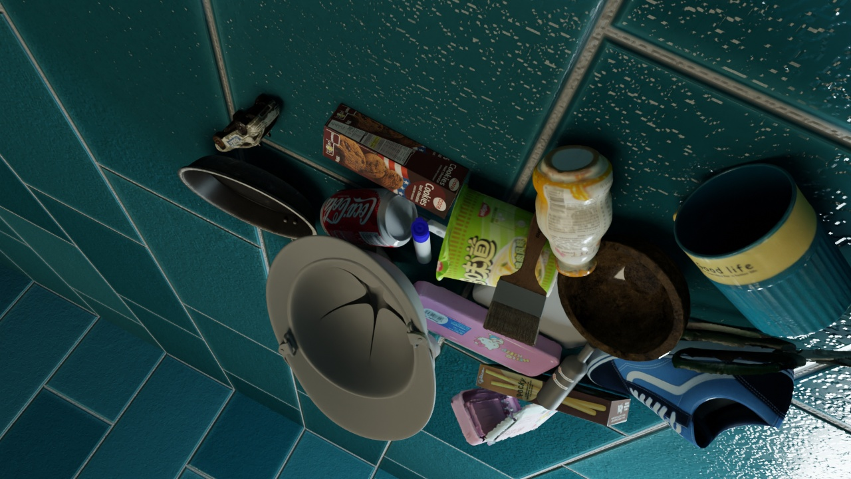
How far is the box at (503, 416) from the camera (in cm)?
89.7
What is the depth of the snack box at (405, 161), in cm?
60.5
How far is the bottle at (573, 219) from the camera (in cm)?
50.1
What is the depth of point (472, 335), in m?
0.776
